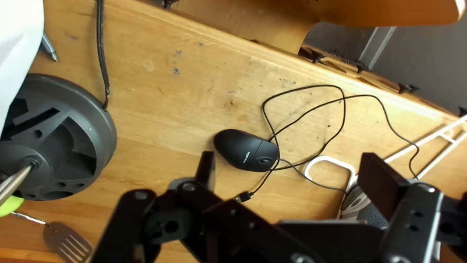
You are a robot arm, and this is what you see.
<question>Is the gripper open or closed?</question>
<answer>The gripper is open, with its fingers apart.</answer>
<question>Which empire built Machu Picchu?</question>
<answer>The Inca Empire</answer>
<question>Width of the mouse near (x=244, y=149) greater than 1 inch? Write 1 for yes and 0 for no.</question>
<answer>1</answer>
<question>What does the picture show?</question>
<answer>A robot gripper is above a wooden surface with a black corded computer mouse, a round dark grey object, a slotted spatula and a white wire-framed item.</answer>
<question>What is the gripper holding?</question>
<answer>It doesn't appear to be holding anything.</answer>
